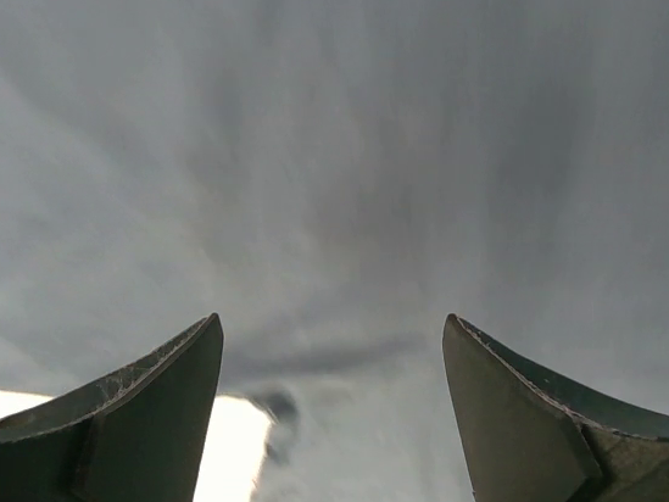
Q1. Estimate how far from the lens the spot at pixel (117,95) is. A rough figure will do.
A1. about 19 centimeters

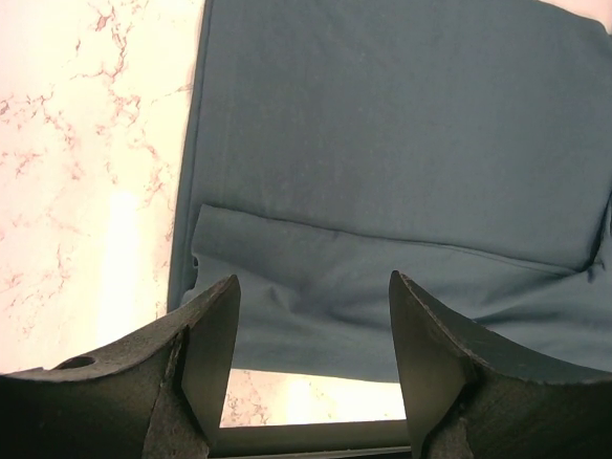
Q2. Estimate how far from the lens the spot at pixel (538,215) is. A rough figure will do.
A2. about 38 centimeters

